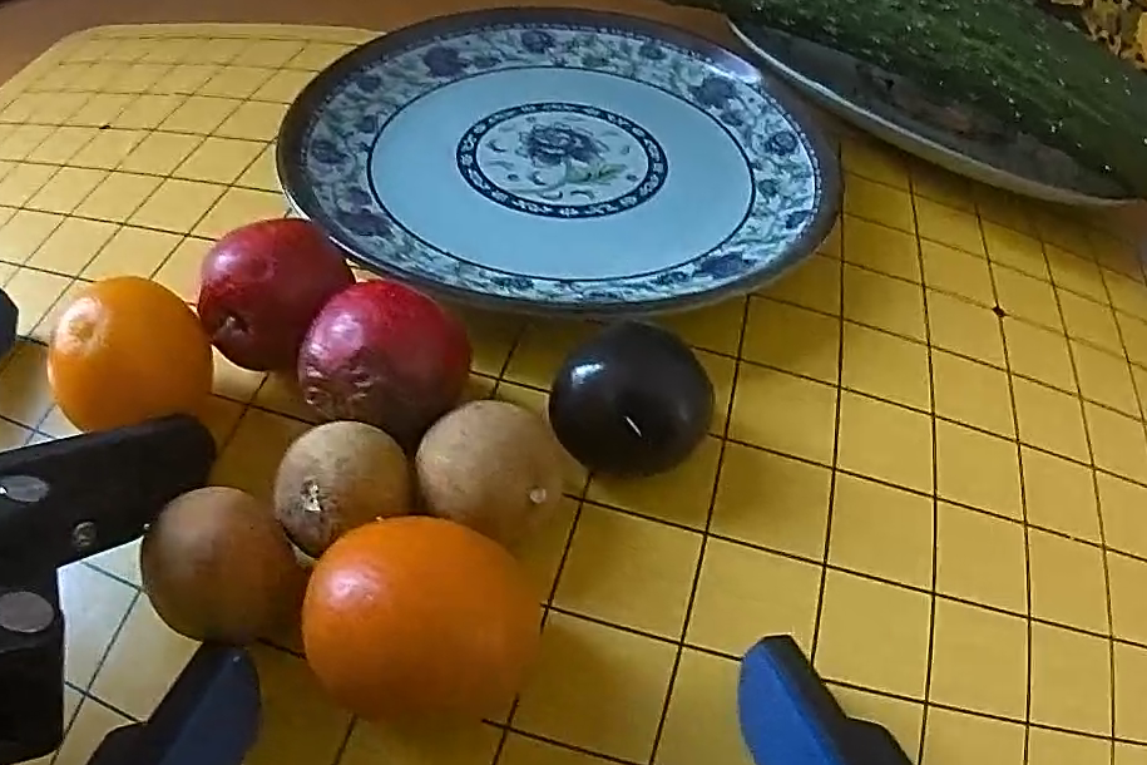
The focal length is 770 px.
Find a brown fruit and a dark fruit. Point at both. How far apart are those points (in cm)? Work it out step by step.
Brown fruit: pixel (344, 475), depth ≈ 11.8 cm
Dark fruit: pixel (628, 401), depth ≈ 12.9 cm
Gap in the image plane ≈ 4.8 cm
Depth gap = 12.9 − 11.8 = 1.1 cm
Total distance = √(gap in the image plane² + depth gap²) = √(4.8² + 1.1²) = 4.9 cm
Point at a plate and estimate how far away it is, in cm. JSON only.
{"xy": [510, 158], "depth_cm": 19.9}
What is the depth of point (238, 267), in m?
0.138
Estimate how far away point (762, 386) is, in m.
0.159
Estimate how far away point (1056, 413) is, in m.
0.156
